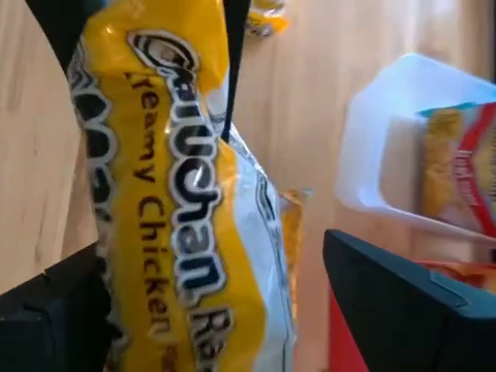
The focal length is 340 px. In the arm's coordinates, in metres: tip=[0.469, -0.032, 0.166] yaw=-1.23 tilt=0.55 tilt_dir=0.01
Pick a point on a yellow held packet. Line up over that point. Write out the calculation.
Yellow held packet: pixel (172, 196)
Going straight down, the gripper lands at: (232, 243)
Gap right in the image ~ -0.025 m
Gap up in the image ~ 0.010 m
Image right, in the arm's axes = (cos(yaw), sin(yaw)) = (cos(-1.23), sin(-1.23)) = (0.334, -0.942)
Image up, in the arm's axes = (-sin(yaw), cos(yaw)) = (0.942, 0.334)
Move = gap right * image right + gap up * image up = -0.025 * (0.334, -0.942) + 0.010 * (0.942, 0.334) = (0.001, 0.027) m
Goal = tip + move = (0.469, -0.032) + (0.001, 0.027) = (0.470, -0.005) m
Length of the move = sqrt(0.001**2 + 0.027**2) = 0.027 m
Lined up to begin with (within 0.02 m)? 0.027 >= 0.02, so no
